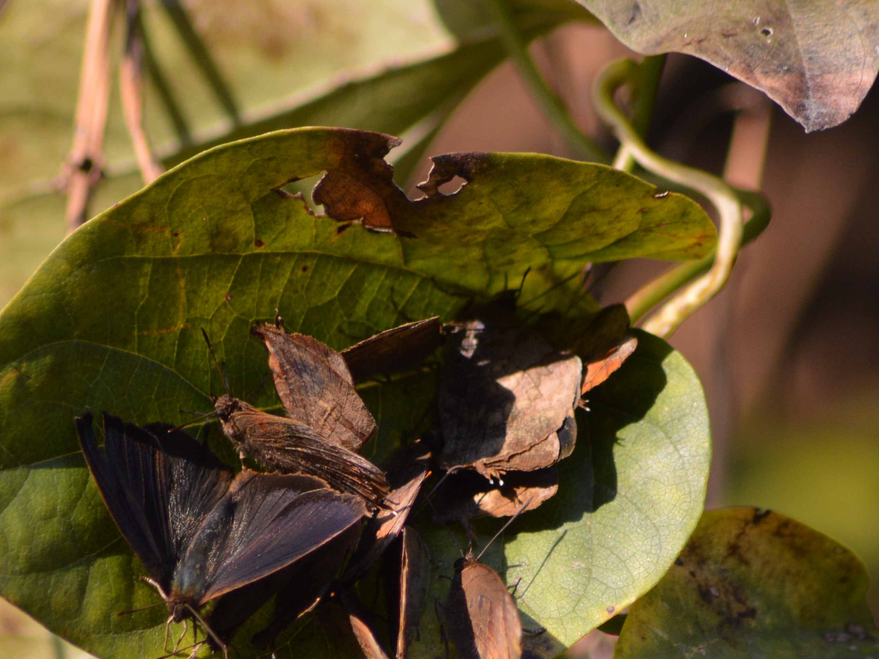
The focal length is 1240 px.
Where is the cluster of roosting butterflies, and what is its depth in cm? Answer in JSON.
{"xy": [360, 499], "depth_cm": 15.8}
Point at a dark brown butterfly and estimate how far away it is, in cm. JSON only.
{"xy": [207, 515], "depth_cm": 16.3}
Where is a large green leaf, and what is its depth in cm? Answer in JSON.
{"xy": [162, 371], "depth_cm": 16.4}
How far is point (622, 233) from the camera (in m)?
0.17
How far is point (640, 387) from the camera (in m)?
0.17
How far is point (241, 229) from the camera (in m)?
0.16
